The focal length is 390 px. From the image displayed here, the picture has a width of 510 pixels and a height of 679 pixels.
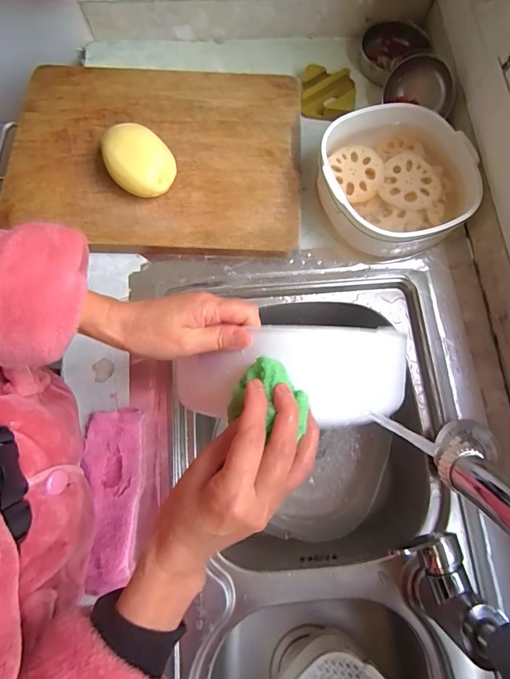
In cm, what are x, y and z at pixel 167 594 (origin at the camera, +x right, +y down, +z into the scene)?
(-5.9, 17.3, 28.8)

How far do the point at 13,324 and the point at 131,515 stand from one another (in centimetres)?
28.1

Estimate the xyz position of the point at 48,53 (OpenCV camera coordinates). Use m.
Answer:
(-0.360, -0.501, 0.659)

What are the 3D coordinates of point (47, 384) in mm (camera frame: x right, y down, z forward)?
(-227, 47, 450)

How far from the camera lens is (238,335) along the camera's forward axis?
339 millimetres

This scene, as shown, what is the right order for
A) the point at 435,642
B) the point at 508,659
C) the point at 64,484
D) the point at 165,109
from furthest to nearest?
the point at 165,109
the point at 435,642
the point at 64,484
the point at 508,659

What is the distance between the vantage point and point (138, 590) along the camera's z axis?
28.4 cm

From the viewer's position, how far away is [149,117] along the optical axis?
56.4cm

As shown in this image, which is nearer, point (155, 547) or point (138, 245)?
point (155, 547)

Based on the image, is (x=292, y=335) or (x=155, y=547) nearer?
(x=155, y=547)

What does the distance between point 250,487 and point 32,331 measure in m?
0.197

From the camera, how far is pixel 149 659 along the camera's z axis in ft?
0.908

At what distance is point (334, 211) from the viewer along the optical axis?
487 millimetres

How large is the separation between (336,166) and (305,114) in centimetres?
14.9

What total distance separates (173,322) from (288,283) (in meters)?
0.255

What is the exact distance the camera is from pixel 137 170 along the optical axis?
1.604ft

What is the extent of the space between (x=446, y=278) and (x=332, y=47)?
0.459 m

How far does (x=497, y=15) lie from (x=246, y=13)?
37.1 centimetres

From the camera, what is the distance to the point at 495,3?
16.29 inches

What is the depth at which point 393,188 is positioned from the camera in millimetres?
516

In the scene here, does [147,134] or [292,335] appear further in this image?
[147,134]

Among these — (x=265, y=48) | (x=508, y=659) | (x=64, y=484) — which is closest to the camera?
(x=508, y=659)

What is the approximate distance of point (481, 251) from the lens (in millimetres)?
515
